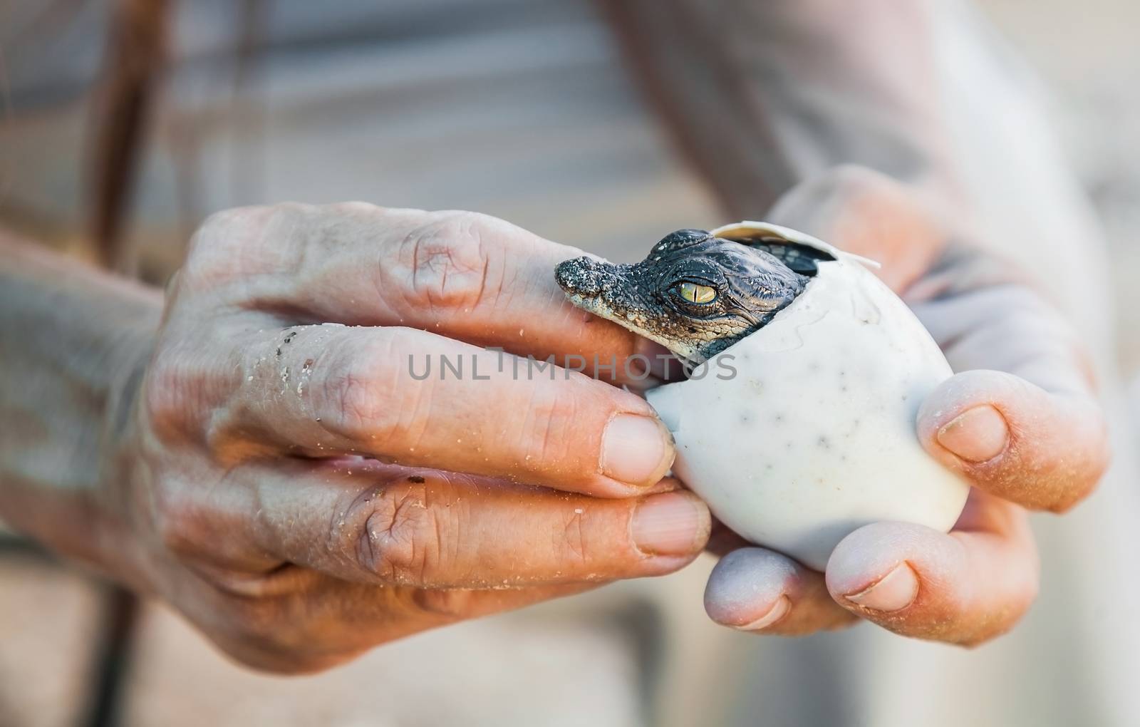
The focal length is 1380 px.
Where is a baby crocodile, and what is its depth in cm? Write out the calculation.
Position in the image: (693, 289)
Opposite edges: (568, 296), (814, 274)
Size in the image = sqrt((814 - 568)^2 + (296 - 274)^2) = 247 px
Actual size ≈ 4.0 cm
Distance = focal length * actual size / size in the image = 1380 * 4.0 / 247 = 22.3 cm
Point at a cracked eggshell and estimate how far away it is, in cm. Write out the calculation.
Position in the image: (815, 417)
Opposite edges: (781, 550), (860, 260)
Size in the image = sqrt((860 - 781)^2 + (550 - 260)^2) = 301 px
Actual size ≈ 4.8 cm
Distance = focal length * actual size / size in the image = 1380 * 4.8 / 301 = 22.0 cm
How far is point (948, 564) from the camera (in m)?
0.224
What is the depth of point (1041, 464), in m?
0.228
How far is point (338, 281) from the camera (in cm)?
21.9
